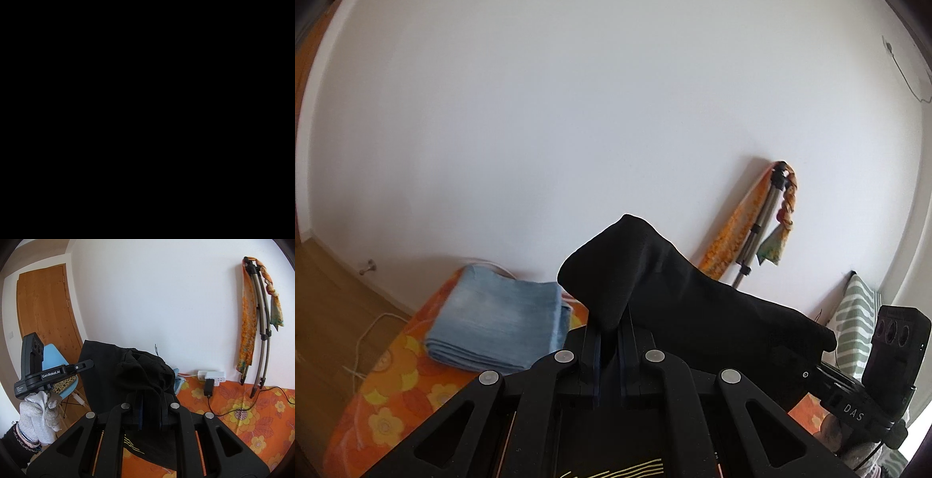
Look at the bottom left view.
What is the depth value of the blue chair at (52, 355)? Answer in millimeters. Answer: ~768 mm.
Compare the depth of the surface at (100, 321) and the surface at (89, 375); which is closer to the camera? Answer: The surface at (89, 375).
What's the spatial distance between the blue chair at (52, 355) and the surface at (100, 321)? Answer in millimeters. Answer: ~580 mm.
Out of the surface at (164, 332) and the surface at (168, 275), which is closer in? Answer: The surface at (168, 275).
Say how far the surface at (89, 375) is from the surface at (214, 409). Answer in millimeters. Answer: ~421 mm.
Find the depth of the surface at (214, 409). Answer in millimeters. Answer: ~334 mm.
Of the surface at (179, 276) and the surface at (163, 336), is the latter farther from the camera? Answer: Yes.
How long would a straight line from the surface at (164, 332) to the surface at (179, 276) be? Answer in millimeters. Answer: ~300 mm.
